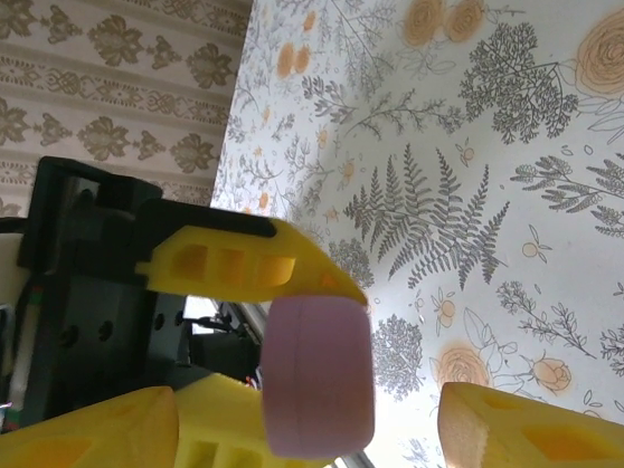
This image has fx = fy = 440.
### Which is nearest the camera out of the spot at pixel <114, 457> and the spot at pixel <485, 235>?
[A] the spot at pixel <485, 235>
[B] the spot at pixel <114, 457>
B

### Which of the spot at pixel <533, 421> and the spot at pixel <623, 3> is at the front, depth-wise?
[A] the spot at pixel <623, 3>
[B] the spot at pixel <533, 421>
B

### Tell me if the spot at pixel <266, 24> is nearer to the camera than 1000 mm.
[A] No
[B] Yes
B

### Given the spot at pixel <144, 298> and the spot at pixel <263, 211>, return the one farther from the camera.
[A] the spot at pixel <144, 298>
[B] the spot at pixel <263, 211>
B

